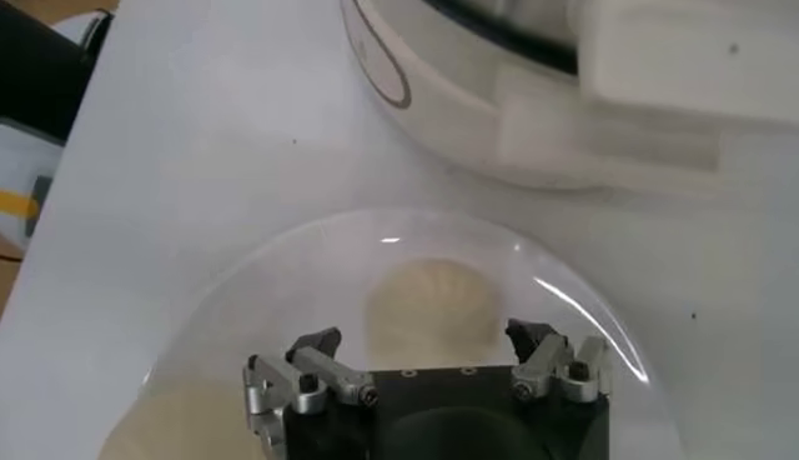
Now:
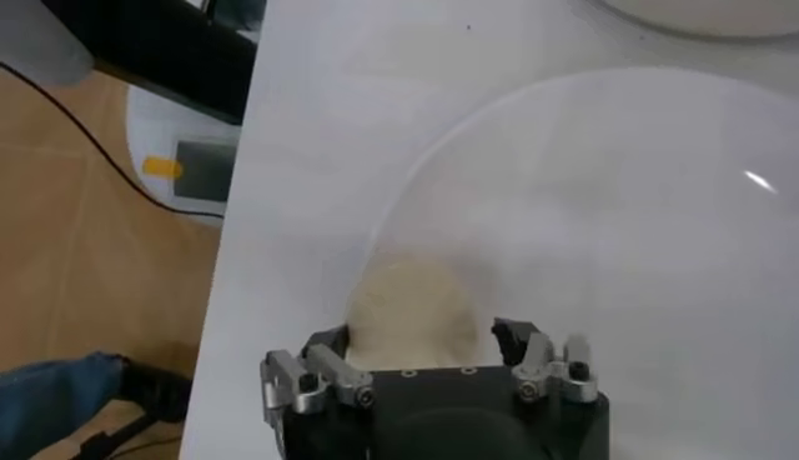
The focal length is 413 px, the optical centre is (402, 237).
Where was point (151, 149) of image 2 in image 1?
[4, 184]
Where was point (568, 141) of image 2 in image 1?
[367, 261]
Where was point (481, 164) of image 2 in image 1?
[282, 277]
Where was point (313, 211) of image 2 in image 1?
[107, 313]
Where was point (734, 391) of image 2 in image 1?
out of view
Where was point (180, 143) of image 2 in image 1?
[39, 179]
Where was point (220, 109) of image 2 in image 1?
hidden
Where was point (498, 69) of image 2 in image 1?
[314, 181]
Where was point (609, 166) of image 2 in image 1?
[403, 288]
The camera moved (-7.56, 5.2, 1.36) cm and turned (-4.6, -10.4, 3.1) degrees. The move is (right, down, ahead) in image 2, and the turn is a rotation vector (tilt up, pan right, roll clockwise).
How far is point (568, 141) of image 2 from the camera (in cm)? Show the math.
Same point in image 1: (367, 261)
Lens distortion: small
Corrected for the turn = (367, 261) rotated by (4.6, 10.4, -3.1) degrees = (443, 228)
Shift in x = 443 - 568 = -125 px
Pixels from centre = 443 - 402 = 41 px
Depth = (focal length * move right - pixels from centre * move ahead) / shift = (413 * (-7.56) - 41 * 1.36) / (-125) = (-3122.28 - 55.76) / (-125) = -3178.04 / (-125) = 25.4 cm
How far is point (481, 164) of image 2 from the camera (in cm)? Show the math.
Same point in image 1: (282, 277)
Lens distortion: small
Corrected for the turn = (282, 277) rotated by (4.6, 10.4, -3.1) degrees = (362, 247)
Shift in x = 362 - 481 = -119 px
Pixels from centre = 362 - 402 = -40 px
Depth = (focal length * move right - pixels from centre * move ahead) / shift = (413 * (-7.56) - (-40) * 1.36) / (-119) = (-3122.28 - (-54.4)) / (-119) = -3067.88 / (-119) = 25.8 cm
